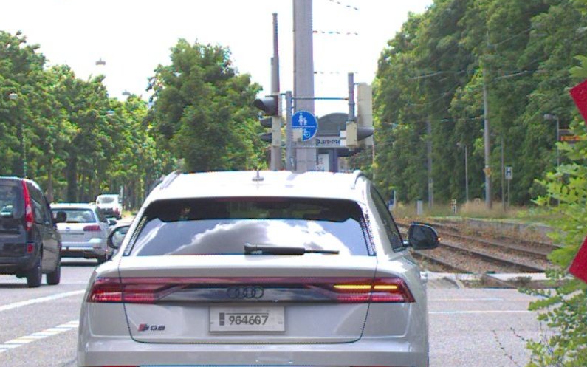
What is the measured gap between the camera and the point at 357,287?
13467mm

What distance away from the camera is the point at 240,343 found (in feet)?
43.9

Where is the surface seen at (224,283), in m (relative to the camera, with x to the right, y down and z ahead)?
(-0.36, 0.53, 13.40)

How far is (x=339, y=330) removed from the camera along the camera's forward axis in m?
13.4

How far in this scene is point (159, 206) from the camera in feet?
45.6

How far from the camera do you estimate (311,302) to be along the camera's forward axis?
13.4 meters

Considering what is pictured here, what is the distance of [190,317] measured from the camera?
44.1 ft

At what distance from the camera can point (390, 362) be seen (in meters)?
13.3

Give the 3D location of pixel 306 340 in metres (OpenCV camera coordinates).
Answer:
(0.07, 0.81, 13.21)

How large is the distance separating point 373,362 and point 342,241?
2.16ft

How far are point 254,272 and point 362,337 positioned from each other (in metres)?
0.67

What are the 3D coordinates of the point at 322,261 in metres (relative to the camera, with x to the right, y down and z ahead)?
(0.15, 0.41, 13.45)

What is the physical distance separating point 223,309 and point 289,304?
348mm

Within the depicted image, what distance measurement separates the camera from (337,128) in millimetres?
50162

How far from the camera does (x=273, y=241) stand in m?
13.4

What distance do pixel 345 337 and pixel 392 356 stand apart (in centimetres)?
27
